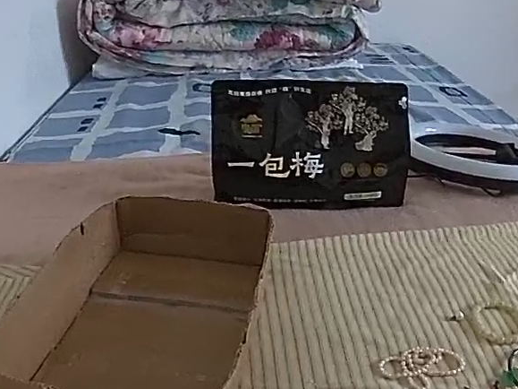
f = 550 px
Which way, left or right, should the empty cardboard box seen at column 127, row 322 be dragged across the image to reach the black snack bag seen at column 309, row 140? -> Right
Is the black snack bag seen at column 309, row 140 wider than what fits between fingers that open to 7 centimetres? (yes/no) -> Yes
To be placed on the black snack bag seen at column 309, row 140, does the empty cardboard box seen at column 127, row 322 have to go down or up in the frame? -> Up
